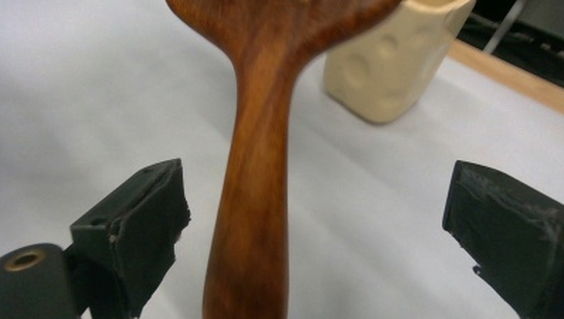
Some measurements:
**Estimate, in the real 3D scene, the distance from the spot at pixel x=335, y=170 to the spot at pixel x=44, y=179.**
21.4 centimeters.

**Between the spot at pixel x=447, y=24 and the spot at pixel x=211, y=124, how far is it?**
19.4 centimeters.

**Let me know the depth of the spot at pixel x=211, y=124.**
26.6 centimeters.

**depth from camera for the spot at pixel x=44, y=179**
21.8 centimeters.

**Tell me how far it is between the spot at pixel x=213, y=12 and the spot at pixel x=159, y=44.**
26.7 centimeters.

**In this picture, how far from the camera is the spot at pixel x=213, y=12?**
9.8 centimeters.

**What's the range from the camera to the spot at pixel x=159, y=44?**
33.0 centimeters.

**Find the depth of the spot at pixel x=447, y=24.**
21.3 centimeters.

